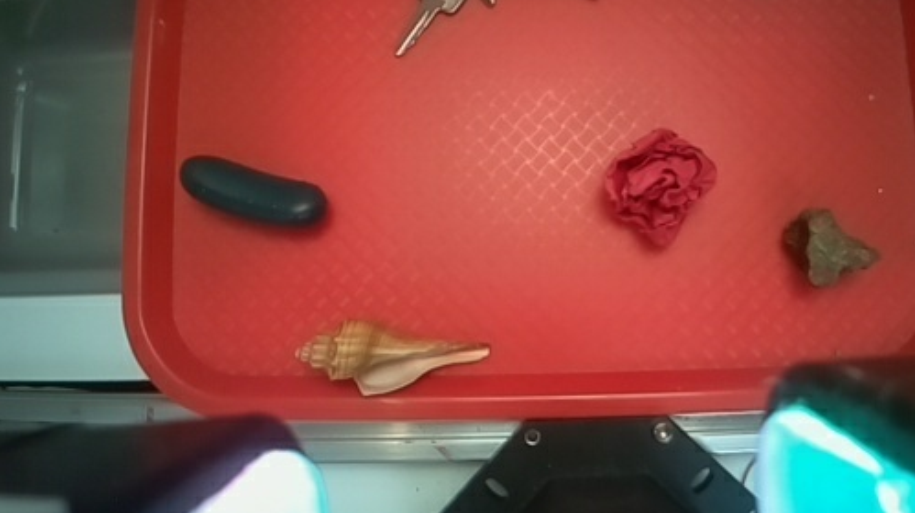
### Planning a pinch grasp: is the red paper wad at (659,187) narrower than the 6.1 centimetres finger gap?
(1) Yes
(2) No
(1) Yes

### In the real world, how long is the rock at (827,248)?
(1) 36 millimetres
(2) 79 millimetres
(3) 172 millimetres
(1) 36 millimetres

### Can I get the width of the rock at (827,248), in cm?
2.5 centimetres.

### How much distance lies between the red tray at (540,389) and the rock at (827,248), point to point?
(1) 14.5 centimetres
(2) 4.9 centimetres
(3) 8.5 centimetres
(1) 14.5 centimetres

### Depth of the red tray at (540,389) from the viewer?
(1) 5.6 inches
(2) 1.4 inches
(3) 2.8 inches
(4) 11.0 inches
(4) 11.0 inches

